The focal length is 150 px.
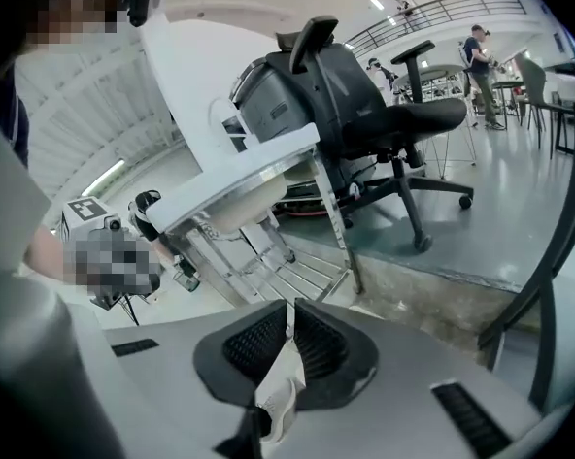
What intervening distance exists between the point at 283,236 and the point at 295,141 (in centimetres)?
77.6

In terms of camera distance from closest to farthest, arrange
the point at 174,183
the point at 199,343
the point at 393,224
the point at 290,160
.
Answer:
1. the point at 199,343
2. the point at 290,160
3. the point at 393,224
4. the point at 174,183

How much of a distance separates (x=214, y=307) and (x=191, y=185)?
147.9cm

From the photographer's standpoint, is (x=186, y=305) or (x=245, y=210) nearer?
(x=245, y=210)

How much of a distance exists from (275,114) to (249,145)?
0.368m

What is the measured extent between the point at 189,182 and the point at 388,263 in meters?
0.628

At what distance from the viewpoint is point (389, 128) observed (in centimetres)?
27.1

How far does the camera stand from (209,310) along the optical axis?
129.7 centimetres

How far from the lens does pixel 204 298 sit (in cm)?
146.7

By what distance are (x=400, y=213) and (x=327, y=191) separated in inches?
17.25

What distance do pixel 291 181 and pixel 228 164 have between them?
383 mm

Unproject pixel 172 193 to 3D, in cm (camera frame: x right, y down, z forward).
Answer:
(-20.9, -6.5, 22.5)

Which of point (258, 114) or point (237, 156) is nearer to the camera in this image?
point (237, 156)

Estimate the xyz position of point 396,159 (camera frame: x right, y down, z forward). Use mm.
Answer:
(482, -310, 520)

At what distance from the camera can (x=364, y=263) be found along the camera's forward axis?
569 mm

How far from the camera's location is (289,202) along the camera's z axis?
3.663ft

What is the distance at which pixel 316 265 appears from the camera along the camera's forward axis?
2.576 feet

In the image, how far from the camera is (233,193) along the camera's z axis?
29.7cm

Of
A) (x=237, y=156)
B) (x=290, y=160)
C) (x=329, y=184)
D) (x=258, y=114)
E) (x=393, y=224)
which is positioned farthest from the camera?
(x=258, y=114)

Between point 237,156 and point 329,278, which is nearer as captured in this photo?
point 237,156

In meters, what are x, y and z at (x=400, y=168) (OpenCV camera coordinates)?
(0.507, -0.275, 0.530)

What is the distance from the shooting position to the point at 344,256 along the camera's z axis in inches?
23.68

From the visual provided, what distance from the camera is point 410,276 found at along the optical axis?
40.8cm
